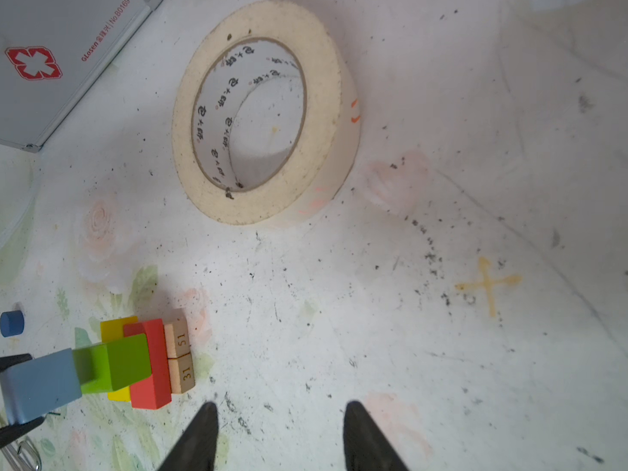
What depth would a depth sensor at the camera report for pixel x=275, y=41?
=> 6.3 inches
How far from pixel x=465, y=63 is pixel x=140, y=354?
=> 10.1 inches
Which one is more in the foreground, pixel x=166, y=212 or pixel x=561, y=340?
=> pixel x=561, y=340
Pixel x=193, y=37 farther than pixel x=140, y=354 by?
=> 1.7 inches
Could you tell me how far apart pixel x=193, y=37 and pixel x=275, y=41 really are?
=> 4.6 inches
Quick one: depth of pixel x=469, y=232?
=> 6.0 inches
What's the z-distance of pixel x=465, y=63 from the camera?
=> 6.2 inches
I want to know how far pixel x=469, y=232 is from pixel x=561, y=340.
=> 2.2 inches
